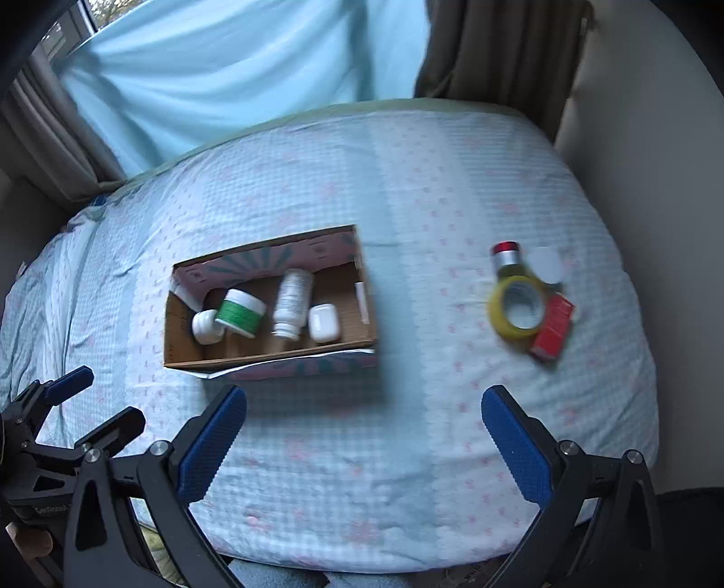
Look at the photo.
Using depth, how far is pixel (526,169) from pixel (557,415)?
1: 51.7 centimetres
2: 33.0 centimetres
1

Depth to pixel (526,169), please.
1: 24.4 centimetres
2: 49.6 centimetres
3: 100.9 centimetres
2

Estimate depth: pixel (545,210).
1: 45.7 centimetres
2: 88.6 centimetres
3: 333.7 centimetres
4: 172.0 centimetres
1

